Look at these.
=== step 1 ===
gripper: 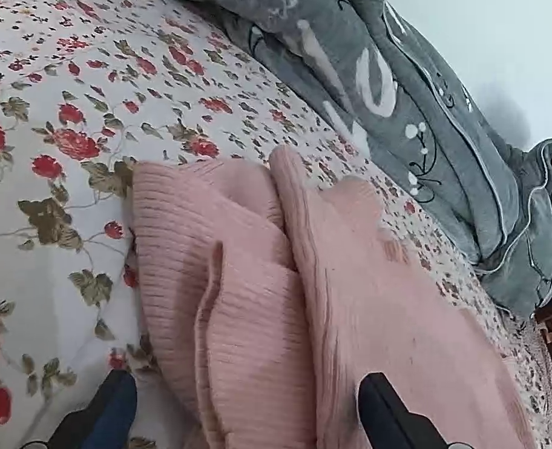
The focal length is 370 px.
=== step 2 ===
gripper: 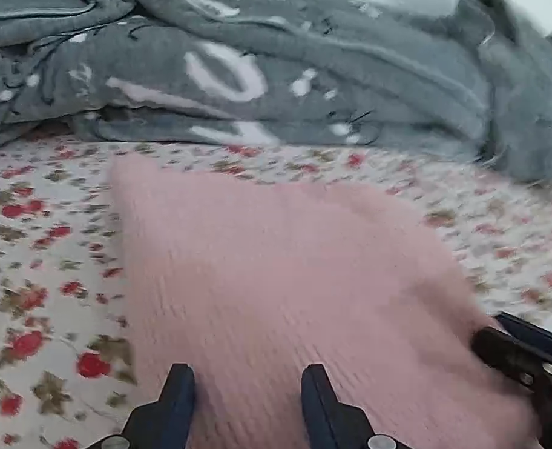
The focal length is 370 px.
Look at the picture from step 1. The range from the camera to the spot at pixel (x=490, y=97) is 80.3 cm.
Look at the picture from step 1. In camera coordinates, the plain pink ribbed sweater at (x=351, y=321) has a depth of 14.1 cm.
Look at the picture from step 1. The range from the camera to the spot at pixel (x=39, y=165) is 12.1 cm.
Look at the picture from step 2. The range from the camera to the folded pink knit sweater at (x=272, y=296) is 15.2 cm.
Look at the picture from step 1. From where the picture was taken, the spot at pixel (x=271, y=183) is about 19.4 cm away.
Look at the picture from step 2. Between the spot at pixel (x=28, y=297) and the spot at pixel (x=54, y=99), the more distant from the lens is the spot at pixel (x=54, y=99).
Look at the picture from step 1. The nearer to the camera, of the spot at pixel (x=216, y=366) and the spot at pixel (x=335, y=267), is the spot at pixel (x=216, y=366).
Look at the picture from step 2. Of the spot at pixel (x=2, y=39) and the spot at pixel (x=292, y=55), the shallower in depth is the spot at pixel (x=2, y=39).
